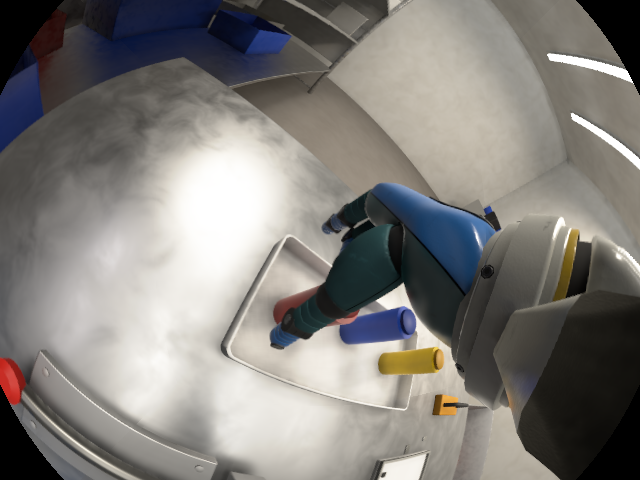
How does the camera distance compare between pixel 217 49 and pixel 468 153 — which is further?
pixel 468 153

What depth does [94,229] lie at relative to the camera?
0.115 m

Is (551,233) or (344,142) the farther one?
(344,142)

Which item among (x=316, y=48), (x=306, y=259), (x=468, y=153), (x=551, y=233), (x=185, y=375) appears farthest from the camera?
(x=468, y=153)

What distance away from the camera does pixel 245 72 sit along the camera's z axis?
0.928 m

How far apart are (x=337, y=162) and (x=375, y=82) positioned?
280.1 centimetres

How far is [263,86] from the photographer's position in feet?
6.050

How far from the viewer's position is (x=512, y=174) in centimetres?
340.1

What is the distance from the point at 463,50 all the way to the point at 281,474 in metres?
5.084

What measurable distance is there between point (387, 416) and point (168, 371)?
30.5 cm

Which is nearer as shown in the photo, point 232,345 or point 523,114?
point 232,345

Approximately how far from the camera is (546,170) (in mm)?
2821

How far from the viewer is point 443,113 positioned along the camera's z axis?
10.674 feet

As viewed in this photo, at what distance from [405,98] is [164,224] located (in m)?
4.630

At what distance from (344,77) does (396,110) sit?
1262 millimetres

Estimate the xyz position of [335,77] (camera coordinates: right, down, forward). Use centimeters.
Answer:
(31.7, -332.2, 343.0)

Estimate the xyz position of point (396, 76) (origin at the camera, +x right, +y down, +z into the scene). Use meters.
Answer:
(1.487, -3.178, 3.062)

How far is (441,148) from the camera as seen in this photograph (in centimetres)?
380.5

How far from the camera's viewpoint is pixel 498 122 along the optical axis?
2.817 metres

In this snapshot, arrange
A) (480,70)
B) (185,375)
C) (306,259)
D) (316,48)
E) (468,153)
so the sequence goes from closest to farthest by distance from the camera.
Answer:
(185,375)
(306,259)
(316,48)
(480,70)
(468,153)

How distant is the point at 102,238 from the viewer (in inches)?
4.70

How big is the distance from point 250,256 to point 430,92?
464.9cm

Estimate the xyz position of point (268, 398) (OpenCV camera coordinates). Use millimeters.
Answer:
(-51, 156, 163)
